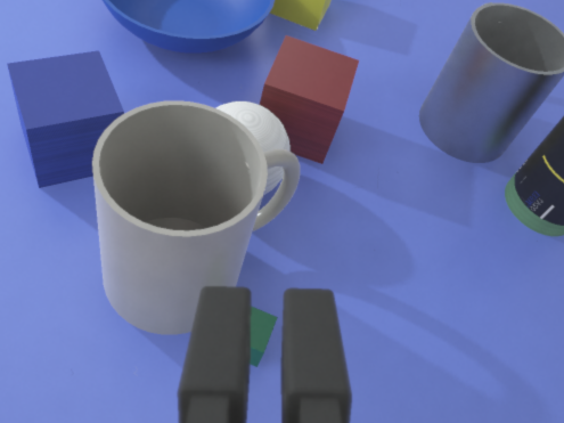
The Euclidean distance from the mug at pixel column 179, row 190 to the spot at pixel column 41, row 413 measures 6in.
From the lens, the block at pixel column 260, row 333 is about 13in away.
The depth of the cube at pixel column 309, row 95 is 16in.
